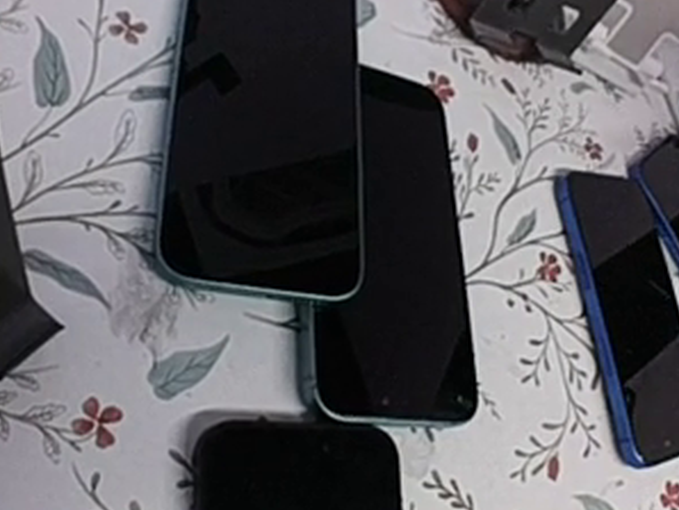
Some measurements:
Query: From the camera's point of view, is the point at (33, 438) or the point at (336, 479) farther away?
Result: the point at (336, 479)
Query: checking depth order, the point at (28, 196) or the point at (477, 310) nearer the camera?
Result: the point at (28, 196)
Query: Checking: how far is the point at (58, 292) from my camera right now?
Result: approximately 22.5 centimeters
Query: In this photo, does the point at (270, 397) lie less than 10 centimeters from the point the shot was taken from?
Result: no
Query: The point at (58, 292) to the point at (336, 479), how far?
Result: approximately 10.5 centimeters
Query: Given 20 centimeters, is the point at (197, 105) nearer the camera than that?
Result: no
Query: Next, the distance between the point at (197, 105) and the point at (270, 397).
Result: approximately 10.2 centimeters
